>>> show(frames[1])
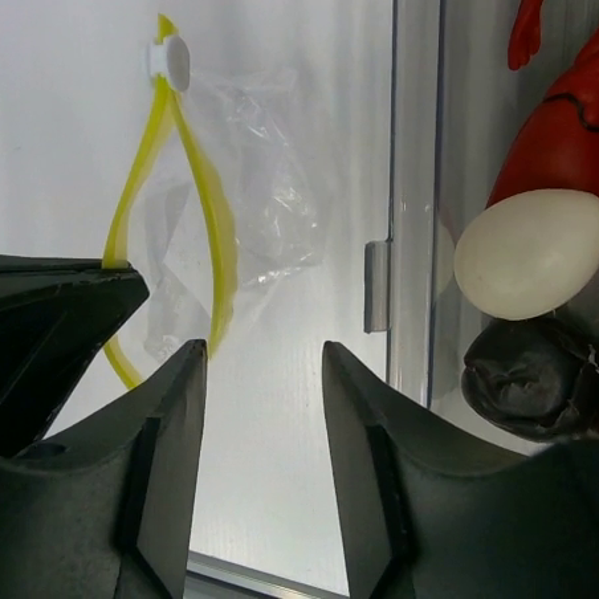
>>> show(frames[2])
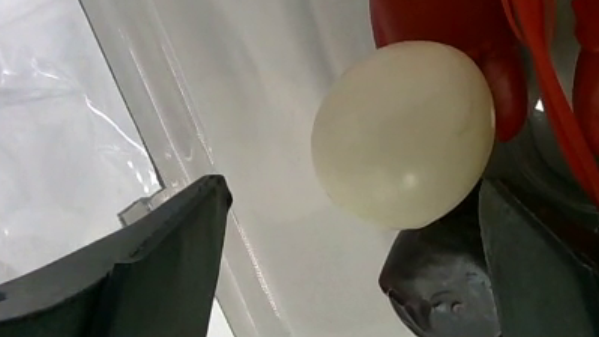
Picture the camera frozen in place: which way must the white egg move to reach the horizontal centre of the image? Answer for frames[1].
left
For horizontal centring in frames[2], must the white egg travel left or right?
left
